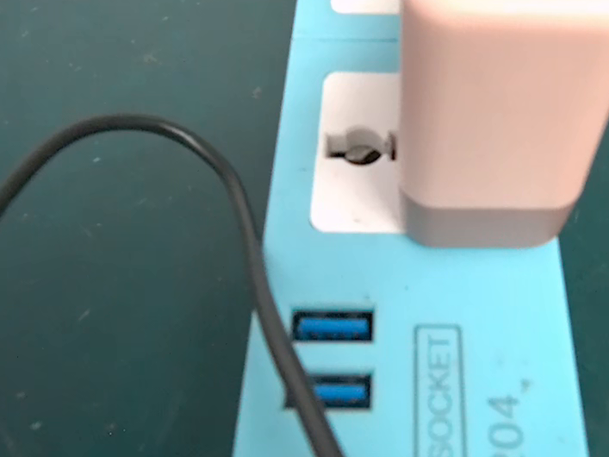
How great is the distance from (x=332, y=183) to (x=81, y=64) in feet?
0.308

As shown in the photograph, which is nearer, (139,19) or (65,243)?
(65,243)

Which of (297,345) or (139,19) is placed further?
(139,19)

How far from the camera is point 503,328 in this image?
7.9 cm

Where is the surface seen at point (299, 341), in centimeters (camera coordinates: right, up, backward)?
(0.0, -1.5, -8.5)

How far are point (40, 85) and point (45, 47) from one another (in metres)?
0.013

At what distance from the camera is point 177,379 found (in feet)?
0.379

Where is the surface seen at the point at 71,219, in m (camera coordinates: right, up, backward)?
(-0.048, 0.002, -0.136)

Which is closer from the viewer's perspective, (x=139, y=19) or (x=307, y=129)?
(x=307, y=129)

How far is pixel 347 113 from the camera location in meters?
0.100

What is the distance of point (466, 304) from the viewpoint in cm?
8.2

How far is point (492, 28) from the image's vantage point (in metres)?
0.058

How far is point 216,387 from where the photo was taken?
0.114m

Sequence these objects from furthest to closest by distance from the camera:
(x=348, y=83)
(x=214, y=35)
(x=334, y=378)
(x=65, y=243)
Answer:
(x=214, y=35)
(x=65, y=243)
(x=348, y=83)
(x=334, y=378)

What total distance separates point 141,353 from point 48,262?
0.096 feet

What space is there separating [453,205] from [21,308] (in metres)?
0.092

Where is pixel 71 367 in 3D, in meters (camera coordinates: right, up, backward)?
(-0.042, -0.025, -0.120)

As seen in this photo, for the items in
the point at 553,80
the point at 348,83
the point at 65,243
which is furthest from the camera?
the point at 65,243

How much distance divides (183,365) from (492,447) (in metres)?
0.064

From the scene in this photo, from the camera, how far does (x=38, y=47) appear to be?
0.165 m

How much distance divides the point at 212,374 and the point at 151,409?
0.012 metres

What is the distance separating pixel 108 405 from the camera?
11.5 centimetres

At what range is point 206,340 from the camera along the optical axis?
0.119m
